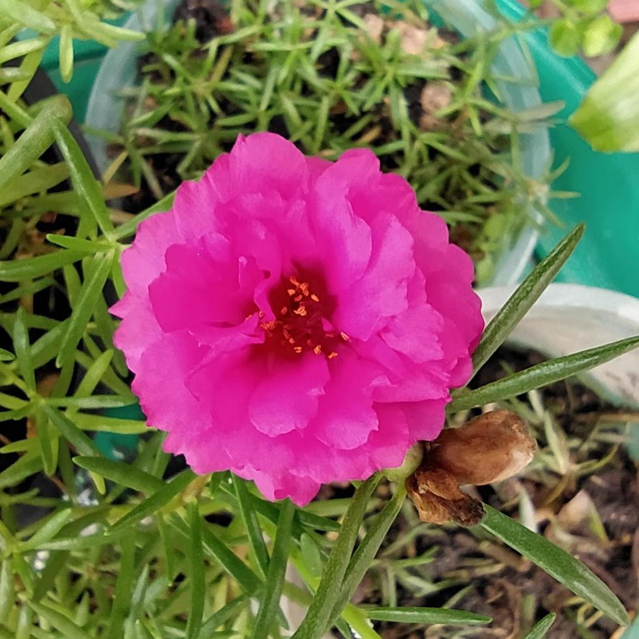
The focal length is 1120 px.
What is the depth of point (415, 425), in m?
0.16
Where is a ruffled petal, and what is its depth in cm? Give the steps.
Location: (347, 403)
Edges: (337, 448), (359, 360)
Span in pixels = sqrt((359 - 337)**2 + (448 - 360)**2) = 91 px
True span ~ 1.2 cm
Depth = focal length * true span / span in pixels = 1120 * 1.2 / 91 = 14.8 cm
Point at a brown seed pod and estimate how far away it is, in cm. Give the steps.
Location: (469, 465)
Edges: (418, 508), (522, 420)
Span in pixels = sqrt((522 - 418)**2 + (508 - 420)**2) = 136 px
True span ~ 2.1 cm
Depth = focal length * true span / span in pixels = 1120 * 2.1 / 136 = 17.3 cm
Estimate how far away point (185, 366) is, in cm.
15.1
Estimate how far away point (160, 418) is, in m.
0.15
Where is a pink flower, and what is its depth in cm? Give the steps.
Location: (295, 318)
Edges: (128, 292), (475, 344)
Span in pixels = sqrt((475 - 128)**2 + (344 - 292)**2) = 351 px
True span ~ 4.7 cm
Depth = focal length * true span / span in pixels = 1120 * 4.7 / 351 = 15.0 cm
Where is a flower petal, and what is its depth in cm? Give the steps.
Location: (288, 394)
Edges: (258, 430), (321, 356)
Span in pixels = sqrt((321 - 258)**2 + (430 - 356)**2) = 97 px
True span ~ 1.3 cm
Depth = focal length * true span / span in pixels = 1120 * 1.3 / 97 = 15.0 cm
